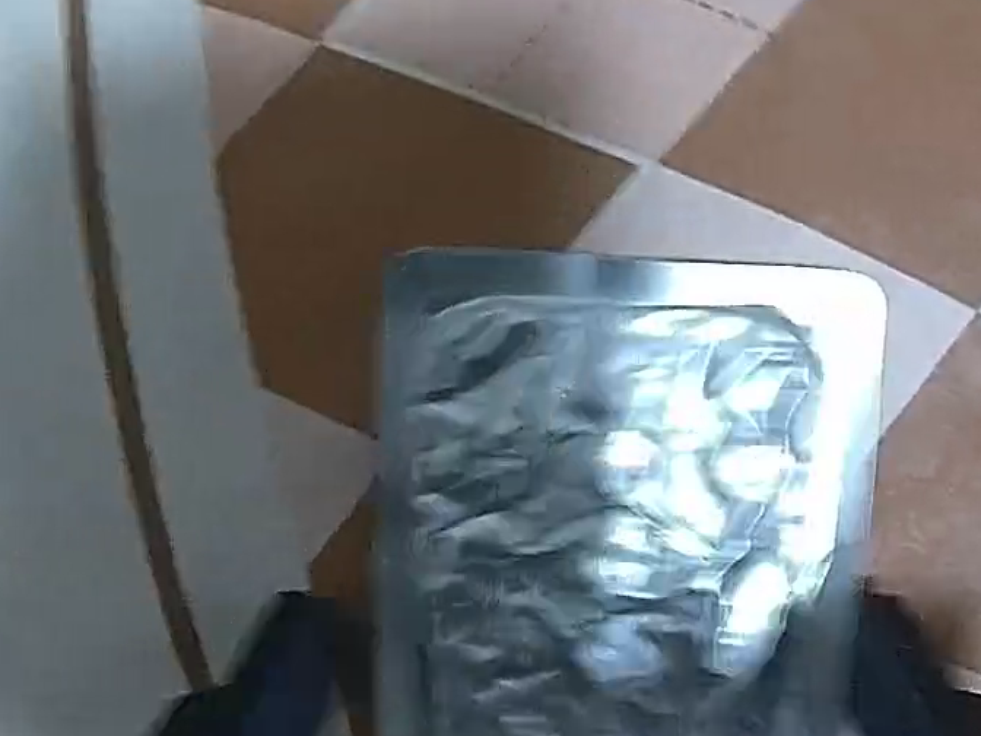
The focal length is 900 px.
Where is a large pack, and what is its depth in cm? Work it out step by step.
Position in the image: (616, 625)
Edge pixels: (376, 613), (849, 644)
Size in the image = √((849 - 376)² + (644 - 613)²) = 474 px
True size ≈ 6.1 cm
Distance from the camera = focal length · true size / size in the image = 900 · 6.1 / 474 = 11.6 cm
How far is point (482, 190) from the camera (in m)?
0.113
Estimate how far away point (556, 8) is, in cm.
11.2
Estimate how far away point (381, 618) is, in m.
0.112
